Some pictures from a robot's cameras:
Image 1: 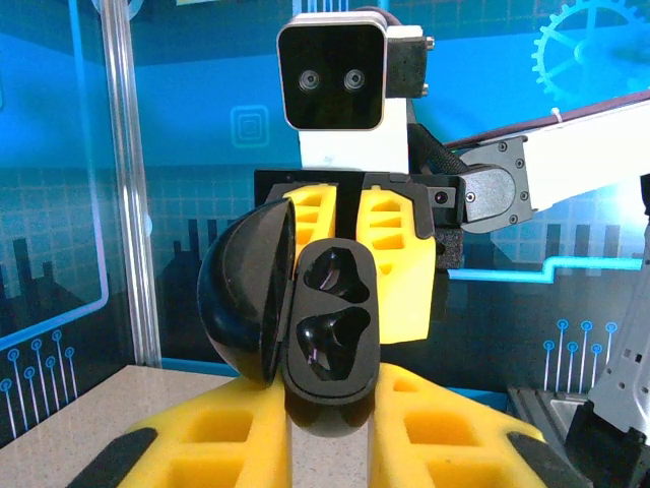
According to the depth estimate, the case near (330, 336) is 8.6 centimetres from the camera.
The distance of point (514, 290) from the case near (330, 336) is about 66.8 centimetres.
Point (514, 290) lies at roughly 66.9 centimetres from the camera.
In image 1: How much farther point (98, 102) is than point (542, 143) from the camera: 46.5 centimetres.
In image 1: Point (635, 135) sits 28.8 centimetres from the camera.
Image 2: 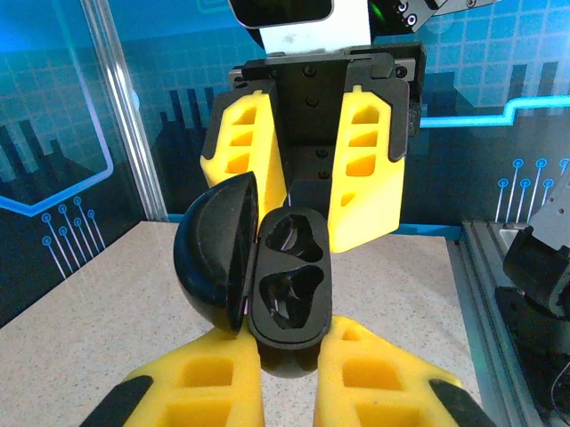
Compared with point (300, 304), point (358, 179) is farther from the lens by 3.4 centimetres.
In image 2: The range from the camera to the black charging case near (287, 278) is 8.8 centimetres.
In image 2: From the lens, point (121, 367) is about 46.3 centimetres away.
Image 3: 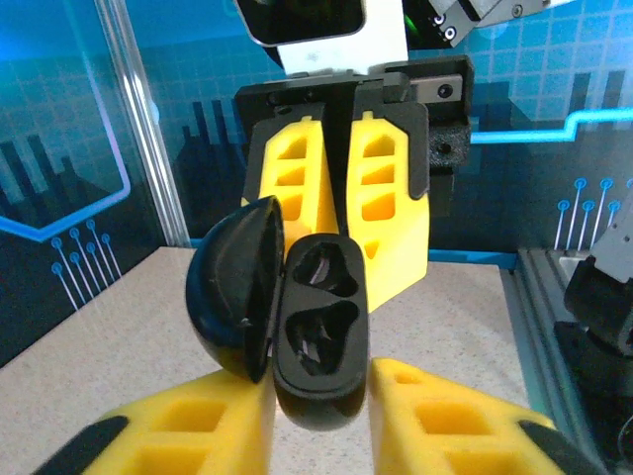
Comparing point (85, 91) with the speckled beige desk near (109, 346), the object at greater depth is point (85, 91).
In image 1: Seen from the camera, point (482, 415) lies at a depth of 6.6 centimetres.
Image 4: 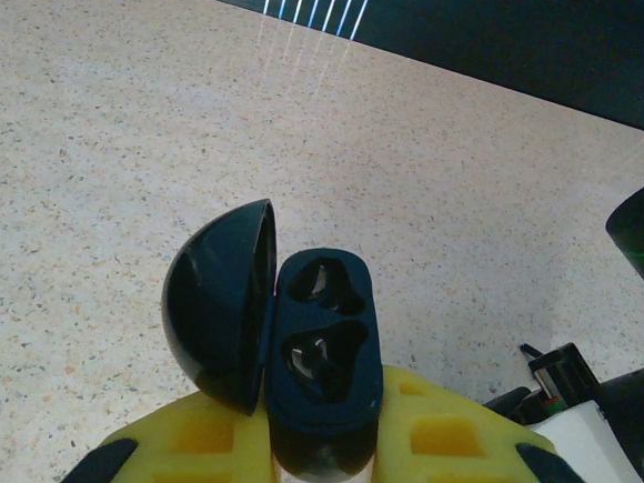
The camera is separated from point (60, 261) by 27.3 centimetres.
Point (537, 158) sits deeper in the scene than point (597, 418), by 32.9 centimetres.
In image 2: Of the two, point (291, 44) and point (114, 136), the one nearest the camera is point (291, 44).
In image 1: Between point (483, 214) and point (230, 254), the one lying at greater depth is point (483, 214).
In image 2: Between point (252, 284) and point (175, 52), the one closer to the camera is point (252, 284).
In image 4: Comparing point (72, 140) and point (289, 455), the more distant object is point (72, 140).
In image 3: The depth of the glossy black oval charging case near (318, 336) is 8.5 centimetres.
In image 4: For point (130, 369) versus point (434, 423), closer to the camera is point (434, 423).
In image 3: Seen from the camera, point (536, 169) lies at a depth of 63.2 centimetres.
